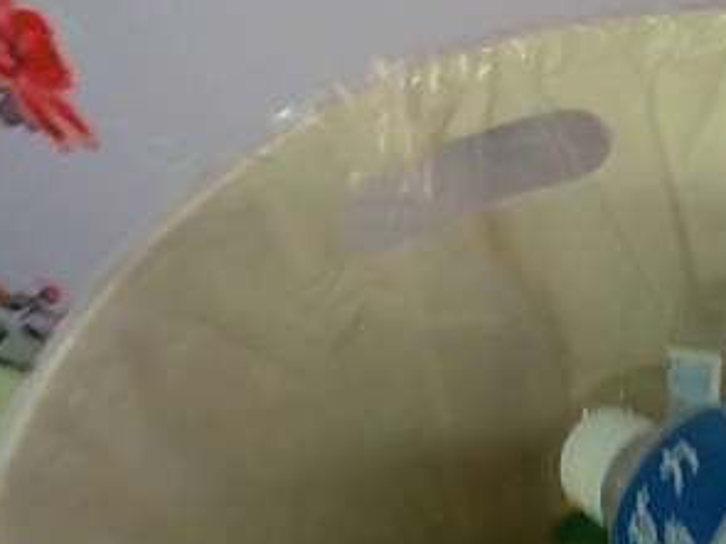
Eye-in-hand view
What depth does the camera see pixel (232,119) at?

45.7 cm

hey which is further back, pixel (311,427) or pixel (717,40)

pixel (311,427)

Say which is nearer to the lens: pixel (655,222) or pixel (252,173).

pixel (252,173)

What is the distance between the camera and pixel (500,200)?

30.1 cm

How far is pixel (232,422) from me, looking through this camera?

27.5 cm

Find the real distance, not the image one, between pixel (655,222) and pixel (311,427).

12.8 cm

